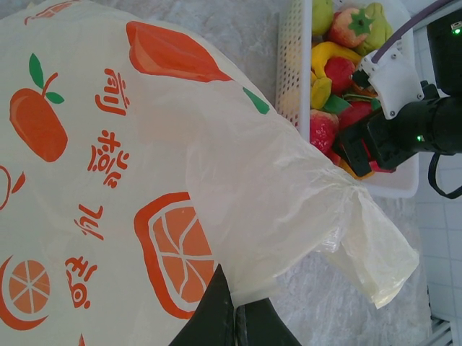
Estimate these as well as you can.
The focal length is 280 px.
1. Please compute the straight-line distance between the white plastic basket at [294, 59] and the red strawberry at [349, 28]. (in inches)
3.6
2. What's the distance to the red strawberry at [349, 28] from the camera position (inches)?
15.6
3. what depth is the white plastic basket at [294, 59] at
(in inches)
15.5
